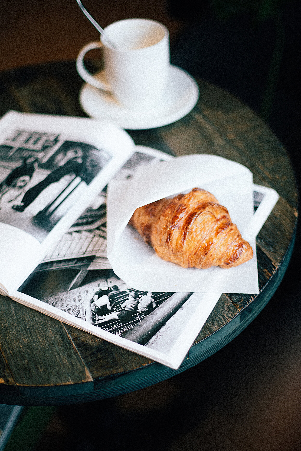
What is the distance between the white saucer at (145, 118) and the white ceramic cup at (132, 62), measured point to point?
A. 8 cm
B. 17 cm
A. 8 cm
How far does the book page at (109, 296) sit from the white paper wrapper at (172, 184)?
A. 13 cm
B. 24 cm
A. 13 cm
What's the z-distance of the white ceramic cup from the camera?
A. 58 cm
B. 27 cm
A. 58 cm
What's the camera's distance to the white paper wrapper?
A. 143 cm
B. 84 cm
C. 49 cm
C. 49 cm
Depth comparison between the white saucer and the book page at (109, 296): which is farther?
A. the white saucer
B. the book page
A. the white saucer
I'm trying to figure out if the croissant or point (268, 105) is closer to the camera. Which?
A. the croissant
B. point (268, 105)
A. the croissant
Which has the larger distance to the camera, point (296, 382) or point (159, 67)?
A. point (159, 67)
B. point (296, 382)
A. point (159, 67)
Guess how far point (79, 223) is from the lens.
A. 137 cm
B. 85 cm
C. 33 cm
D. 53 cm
D. 53 cm
